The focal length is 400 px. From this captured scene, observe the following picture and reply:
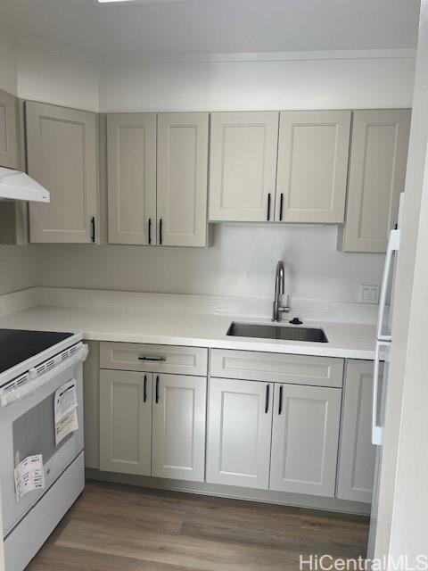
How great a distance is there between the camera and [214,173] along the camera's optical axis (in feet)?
7.53

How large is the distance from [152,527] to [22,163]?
2070 mm

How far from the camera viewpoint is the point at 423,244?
2.18 feet

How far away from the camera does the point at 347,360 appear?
1.98m

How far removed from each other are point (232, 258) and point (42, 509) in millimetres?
1700

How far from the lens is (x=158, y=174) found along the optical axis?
7.71 ft

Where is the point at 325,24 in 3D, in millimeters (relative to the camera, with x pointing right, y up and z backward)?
(536, 1259, -1914)

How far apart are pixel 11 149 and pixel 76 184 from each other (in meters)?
0.37

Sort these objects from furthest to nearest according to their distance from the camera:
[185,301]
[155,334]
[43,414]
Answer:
1. [185,301]
2. [155,334]
3. [43,414]

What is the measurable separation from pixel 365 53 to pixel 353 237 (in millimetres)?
1001

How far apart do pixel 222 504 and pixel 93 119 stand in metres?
2.33

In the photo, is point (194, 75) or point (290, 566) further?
point (194, 75)

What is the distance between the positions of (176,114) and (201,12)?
558 millimetres

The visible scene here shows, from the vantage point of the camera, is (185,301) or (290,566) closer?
(290,566)

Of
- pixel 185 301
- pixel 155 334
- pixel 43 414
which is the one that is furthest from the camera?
pixel 185 301

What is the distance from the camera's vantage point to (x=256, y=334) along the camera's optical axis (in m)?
2.50

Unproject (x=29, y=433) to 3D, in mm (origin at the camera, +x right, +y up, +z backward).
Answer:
(-777, -622, -1673)

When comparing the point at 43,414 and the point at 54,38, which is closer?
the point at 43,414

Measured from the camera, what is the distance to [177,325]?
7.63 ft

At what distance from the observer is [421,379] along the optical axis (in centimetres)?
68

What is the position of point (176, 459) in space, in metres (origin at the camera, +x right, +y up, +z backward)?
(-0.20, -0.96, -2.18)

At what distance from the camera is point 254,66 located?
226 centimetres

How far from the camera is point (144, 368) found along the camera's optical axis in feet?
7.06
